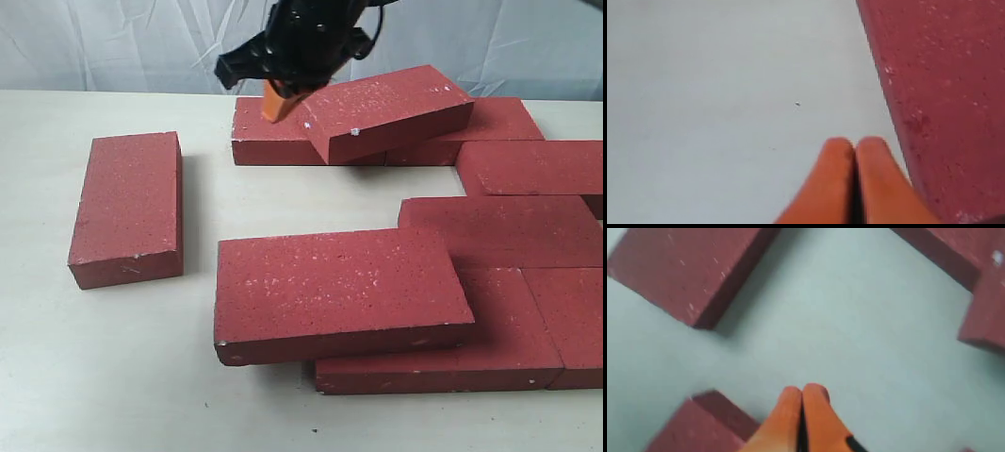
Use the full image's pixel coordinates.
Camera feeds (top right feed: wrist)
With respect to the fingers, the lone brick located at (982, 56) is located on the right.
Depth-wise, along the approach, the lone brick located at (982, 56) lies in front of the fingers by 0.201 metres.
